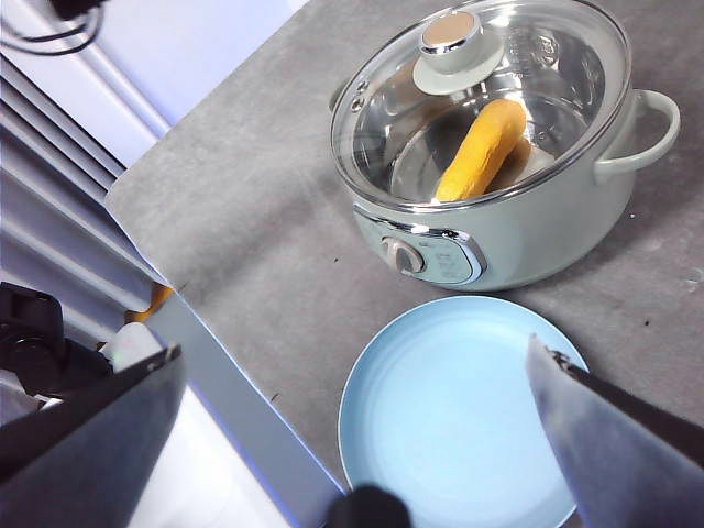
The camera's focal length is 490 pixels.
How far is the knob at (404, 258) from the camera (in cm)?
40.3
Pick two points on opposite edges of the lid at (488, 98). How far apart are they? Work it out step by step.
True size ≈ 23.9 cm
Opposite edges: (332, 142), (629, 60)
Apparent size = √((629 - 332)² + (142 - 60)²) = 308 px
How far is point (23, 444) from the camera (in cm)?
7.9
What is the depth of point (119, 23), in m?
1.278
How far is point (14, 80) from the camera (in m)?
1.231
